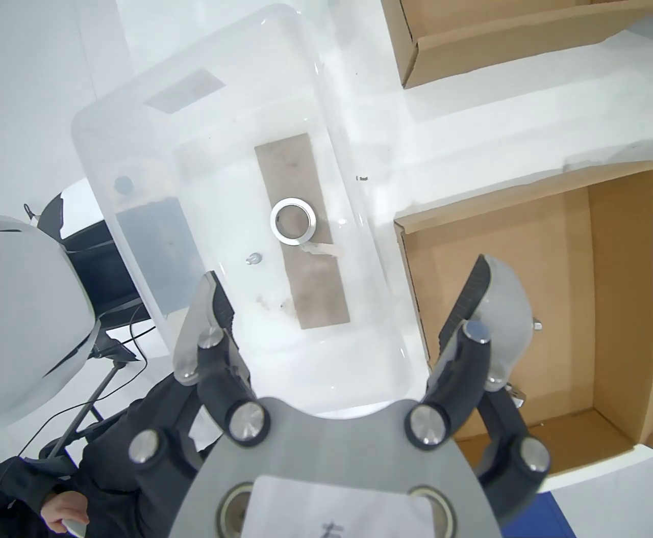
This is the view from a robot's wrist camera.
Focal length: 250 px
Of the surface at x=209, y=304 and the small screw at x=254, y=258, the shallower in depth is the surface at x=209, y=304.
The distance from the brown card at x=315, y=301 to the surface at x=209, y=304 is 19.9 centimeters.
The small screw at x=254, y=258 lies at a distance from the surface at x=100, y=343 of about 85.2 centimeters.
